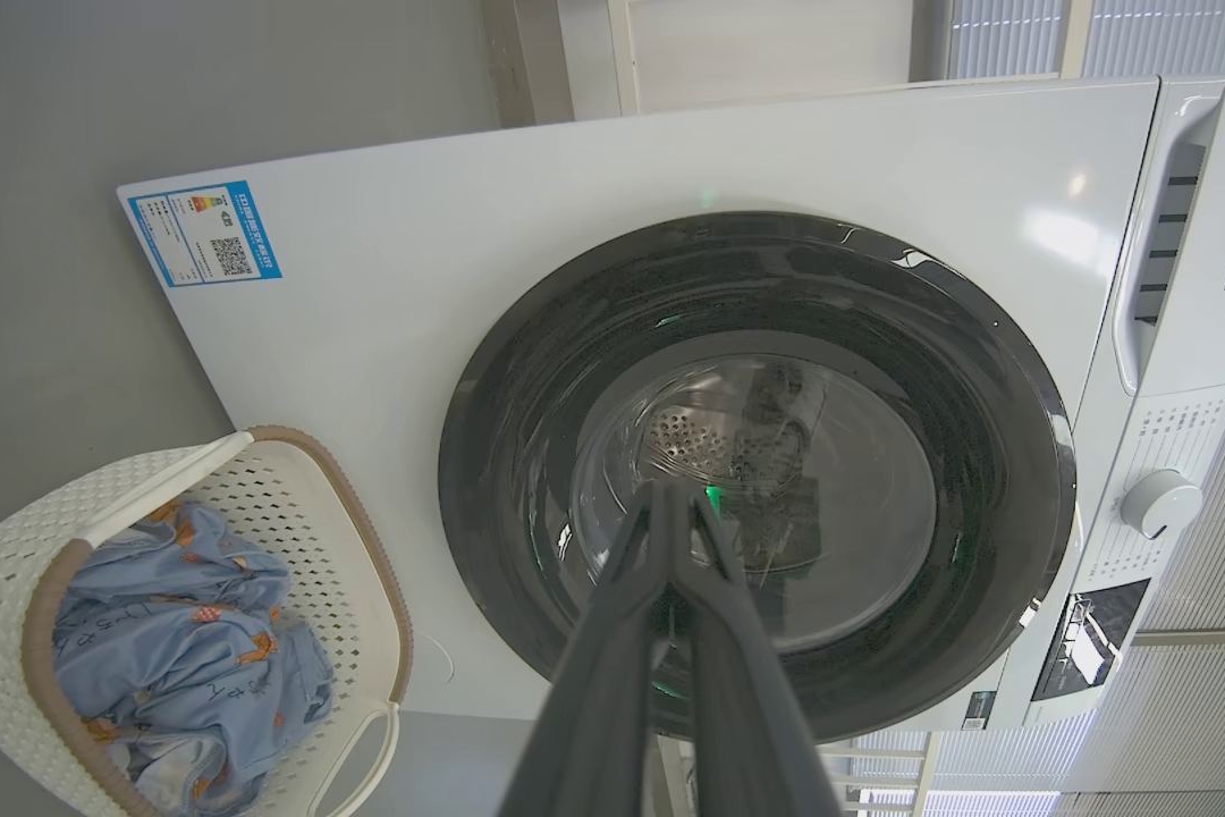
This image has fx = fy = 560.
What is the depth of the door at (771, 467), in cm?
37.1
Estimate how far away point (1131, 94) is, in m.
0.277
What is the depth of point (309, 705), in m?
0.438
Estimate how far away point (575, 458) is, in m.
0.412
